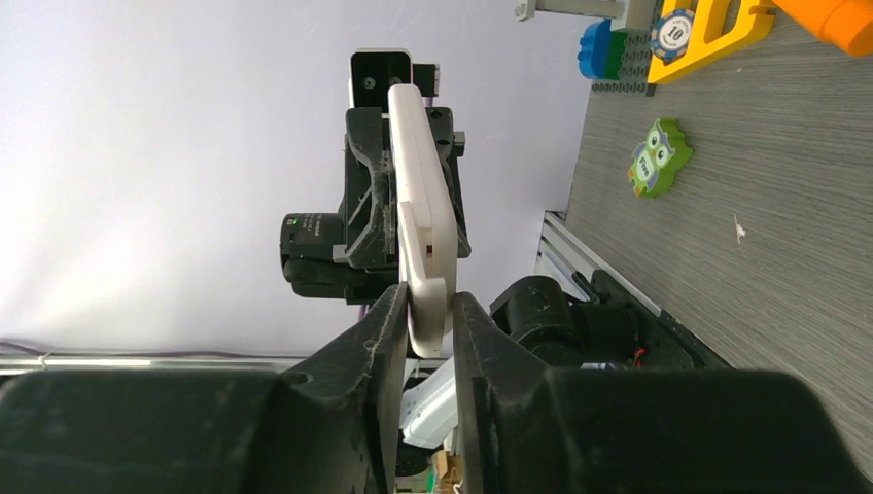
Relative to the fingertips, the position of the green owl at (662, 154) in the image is higher.
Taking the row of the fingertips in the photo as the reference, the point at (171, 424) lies below it.
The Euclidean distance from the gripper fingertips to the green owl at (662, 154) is 34.9 centimeters.
